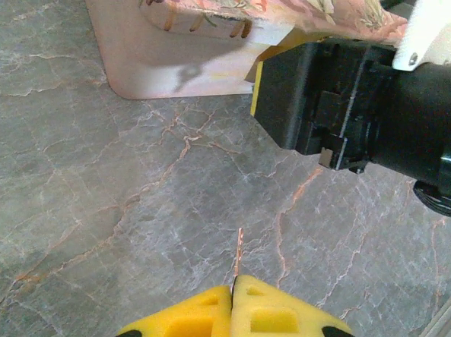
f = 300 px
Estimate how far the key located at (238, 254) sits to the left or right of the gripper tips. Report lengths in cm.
Right: 0.4 cm
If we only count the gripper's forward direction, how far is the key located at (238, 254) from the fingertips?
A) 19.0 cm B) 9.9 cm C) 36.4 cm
B
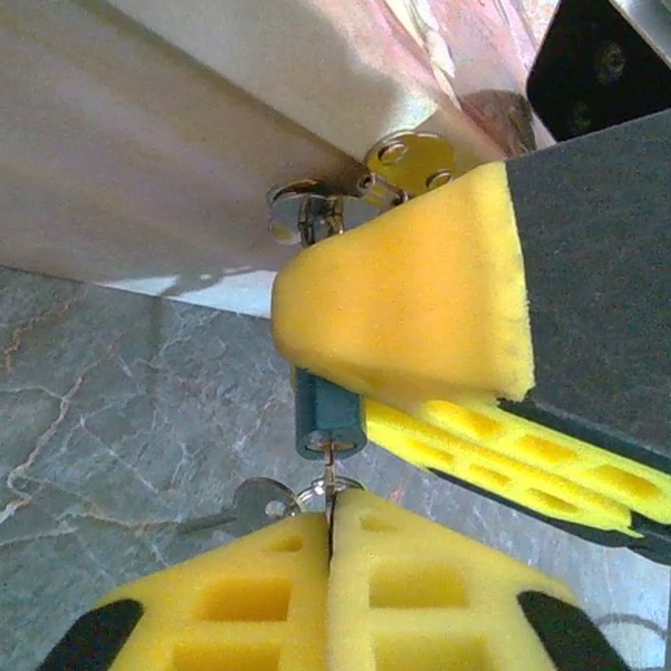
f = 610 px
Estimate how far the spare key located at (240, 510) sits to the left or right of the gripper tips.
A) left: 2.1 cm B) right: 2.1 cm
A
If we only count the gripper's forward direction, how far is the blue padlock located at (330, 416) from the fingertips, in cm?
0.7 cm
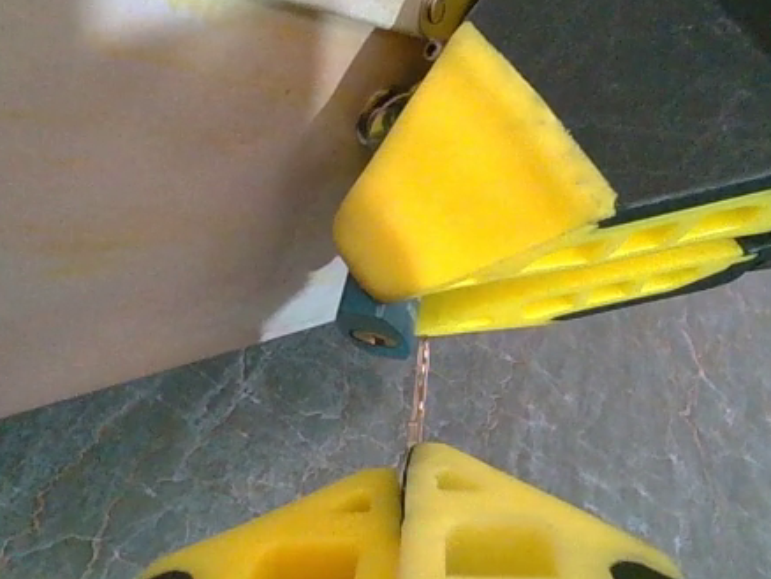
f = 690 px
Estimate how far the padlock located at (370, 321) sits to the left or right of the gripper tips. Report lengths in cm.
Left: 0.5 cm
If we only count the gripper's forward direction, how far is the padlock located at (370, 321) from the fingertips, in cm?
2.3 cm
